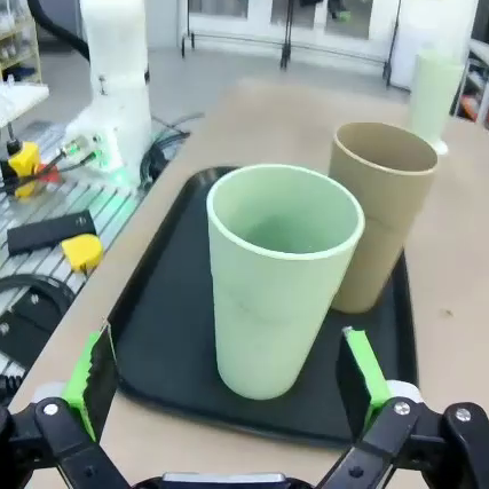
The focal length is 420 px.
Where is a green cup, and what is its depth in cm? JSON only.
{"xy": [281, 271], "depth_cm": 19.9}
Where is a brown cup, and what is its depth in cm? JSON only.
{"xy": [380, 208], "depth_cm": 28.7}
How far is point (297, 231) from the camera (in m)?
0.28
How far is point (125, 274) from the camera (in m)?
0.40
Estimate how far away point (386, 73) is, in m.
3.68
